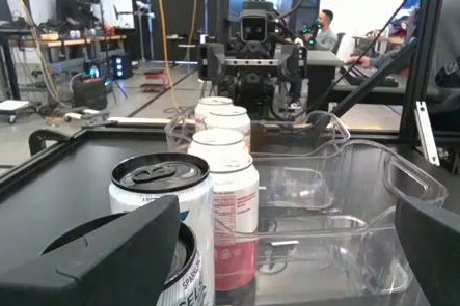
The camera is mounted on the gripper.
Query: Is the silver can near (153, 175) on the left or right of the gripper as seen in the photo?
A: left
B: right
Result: A
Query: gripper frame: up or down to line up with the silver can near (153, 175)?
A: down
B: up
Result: A
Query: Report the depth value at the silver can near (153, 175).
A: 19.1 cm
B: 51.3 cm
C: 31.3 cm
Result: A
